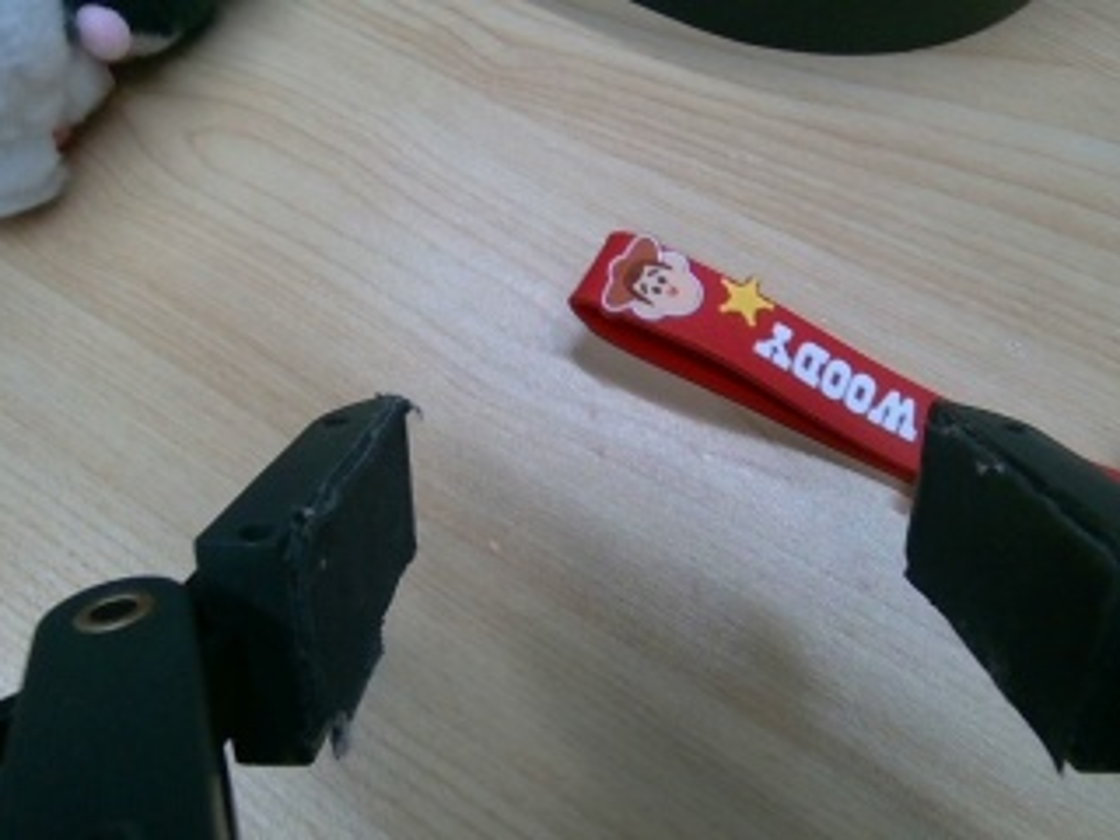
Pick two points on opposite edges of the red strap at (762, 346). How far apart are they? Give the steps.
True size ≈ 1.9 cm
Opposite edges: (736, 402), (779, 310)
Size in pixels = √((779 - 736)² + (402 - 310)²) = 102 px
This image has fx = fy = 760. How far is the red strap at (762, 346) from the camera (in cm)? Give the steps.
Distance from the camera = focal length × true size / size in pixels = 760 × 1.9 / 102 = 14.2 cm
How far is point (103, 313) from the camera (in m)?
0.150
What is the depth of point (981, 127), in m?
0.176
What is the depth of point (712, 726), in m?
0.119
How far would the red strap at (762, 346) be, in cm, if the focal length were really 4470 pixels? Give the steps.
Distance from the camera = focal length × true size / size in pixels = 4470 × 1.9 / 102 = 83.3 cm
